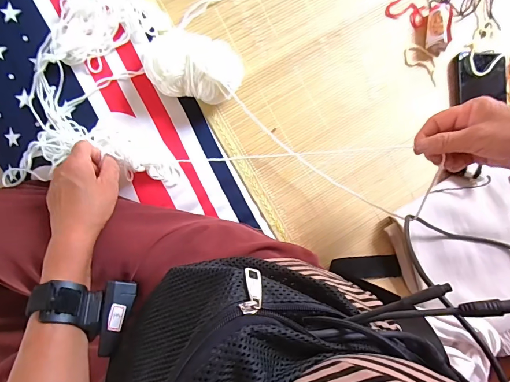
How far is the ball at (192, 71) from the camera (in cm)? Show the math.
Edges: (142, 54), (242, 80)
Physical span ≈ 13.0 cm
Apparent span = √((242 − 142)² + (80 − 54)²) = 103 px
Focal length ≈ 340 px
Distance from the camera = focal length × physical span ÷ apparent span = 340 × 13.0 ÷ 103 = 42.9 cm
